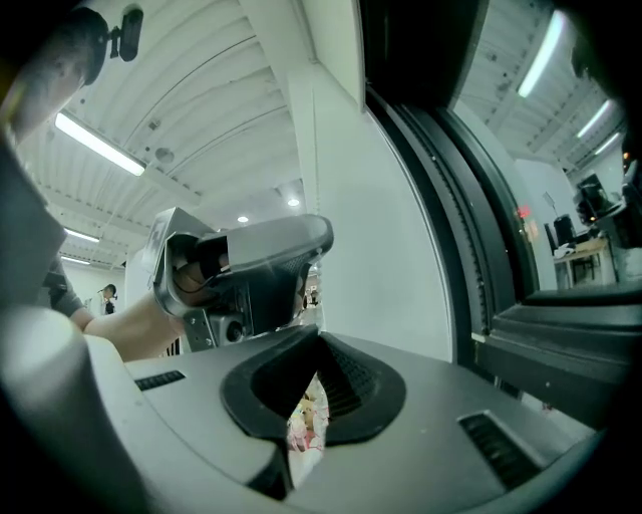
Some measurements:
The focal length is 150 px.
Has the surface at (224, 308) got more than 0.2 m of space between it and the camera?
No.
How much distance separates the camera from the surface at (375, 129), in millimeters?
Approx. 336 mm.
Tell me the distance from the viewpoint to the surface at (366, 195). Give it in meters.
Approx. 0.309 m.
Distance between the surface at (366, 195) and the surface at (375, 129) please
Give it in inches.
Approx. 9.1 in.
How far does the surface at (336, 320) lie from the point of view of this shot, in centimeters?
Approx. 27.9 cm.
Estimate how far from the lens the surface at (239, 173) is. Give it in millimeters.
Approx. 1687 mm.
